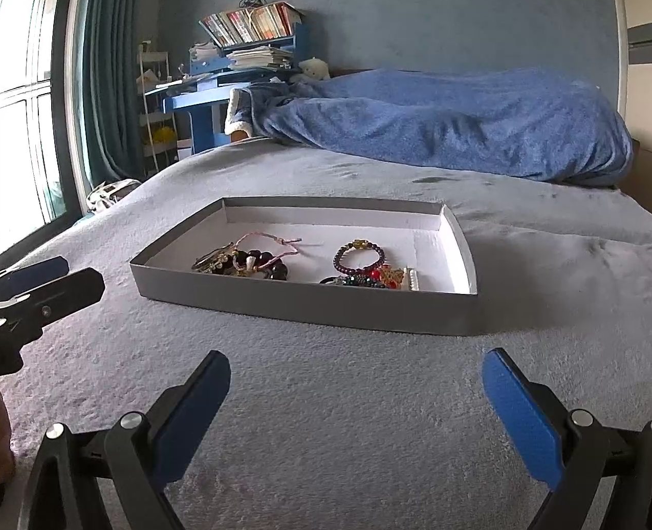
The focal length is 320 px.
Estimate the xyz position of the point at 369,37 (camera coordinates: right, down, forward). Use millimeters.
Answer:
(216, -1288, 1430)

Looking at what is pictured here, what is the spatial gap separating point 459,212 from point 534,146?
0.542m

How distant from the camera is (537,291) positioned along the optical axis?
0.822 ft

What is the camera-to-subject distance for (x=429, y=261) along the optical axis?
30.4 centimetres

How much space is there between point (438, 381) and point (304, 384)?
8.2cm

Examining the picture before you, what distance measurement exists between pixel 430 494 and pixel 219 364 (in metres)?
0.111

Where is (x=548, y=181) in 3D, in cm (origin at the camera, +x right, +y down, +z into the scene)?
(62.7, -24.2, 70.9)

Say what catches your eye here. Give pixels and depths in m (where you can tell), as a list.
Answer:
- pink cord bracelet [270,239]
- purple bead bracelet [360,257]
- window [9,111]
- shallow grey cardboard tray [306,303]: 0.222 m

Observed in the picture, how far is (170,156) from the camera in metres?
2.045

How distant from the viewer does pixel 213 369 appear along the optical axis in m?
0.097

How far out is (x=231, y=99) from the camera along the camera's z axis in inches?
39.35

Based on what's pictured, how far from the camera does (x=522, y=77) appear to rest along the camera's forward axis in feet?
2.807

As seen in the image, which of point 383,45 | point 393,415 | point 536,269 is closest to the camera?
point 393,415

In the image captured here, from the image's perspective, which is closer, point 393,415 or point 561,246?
point 393,415

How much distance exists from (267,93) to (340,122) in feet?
1.156

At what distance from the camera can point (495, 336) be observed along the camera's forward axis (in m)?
0.205

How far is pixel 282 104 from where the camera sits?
3.495 ft

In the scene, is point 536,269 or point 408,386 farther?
point 536,269
